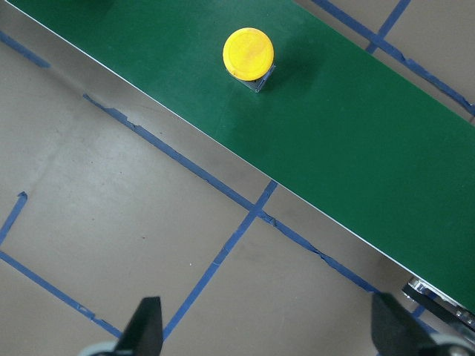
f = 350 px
Are my fingertips within 0.14m of the yellow cap near (x=248, y=51)? (Y/N) N
